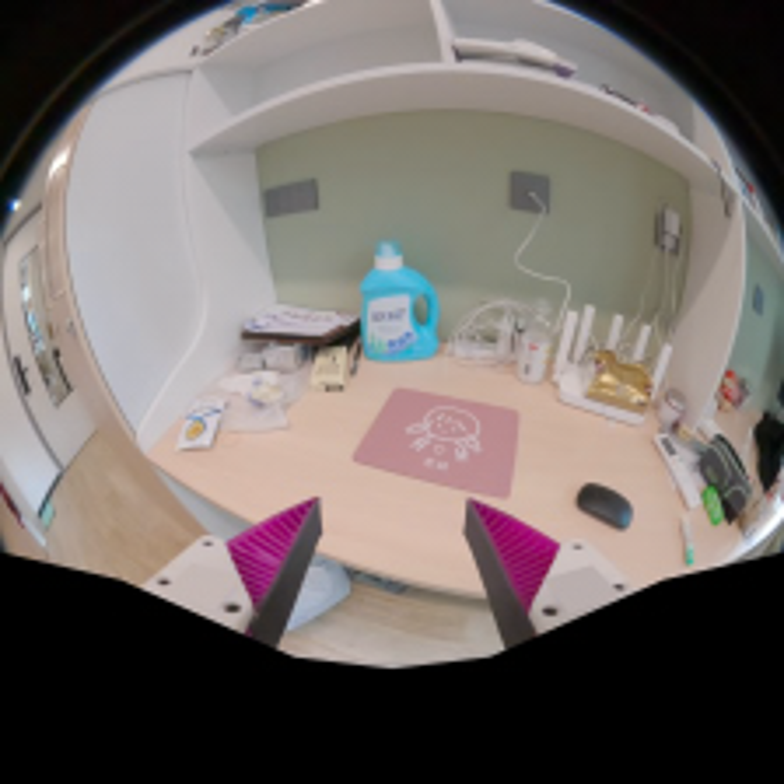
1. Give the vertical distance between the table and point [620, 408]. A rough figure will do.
Point [620, 408] is 3 cm above the table.
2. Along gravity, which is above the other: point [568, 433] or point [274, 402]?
Of point [568, 433] and point [274, 402], point [274, 402] is higher.
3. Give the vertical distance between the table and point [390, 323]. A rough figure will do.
Point [390, 323] is 10 cm above the table.
